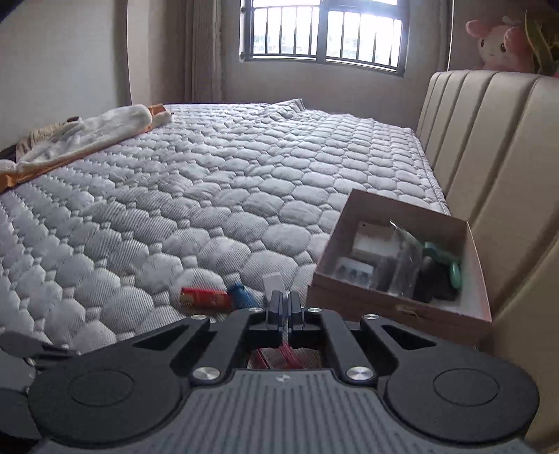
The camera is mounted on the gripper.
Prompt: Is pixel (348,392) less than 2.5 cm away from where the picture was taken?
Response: no

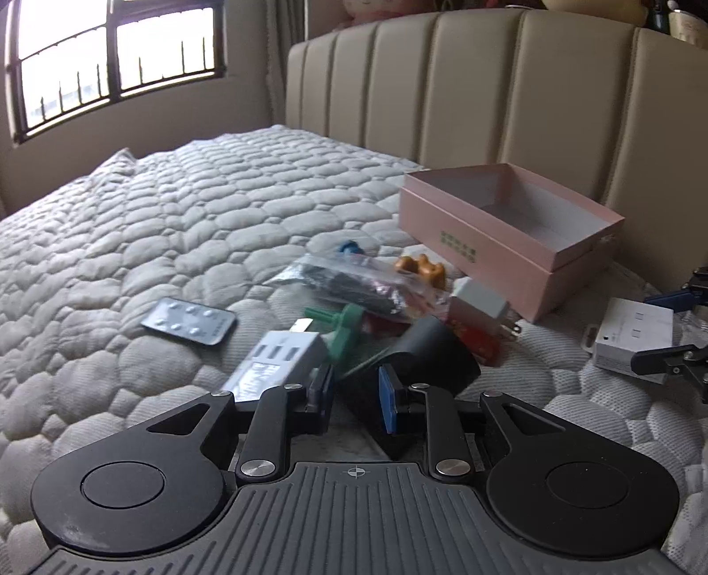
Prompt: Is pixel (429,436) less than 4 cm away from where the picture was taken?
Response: no

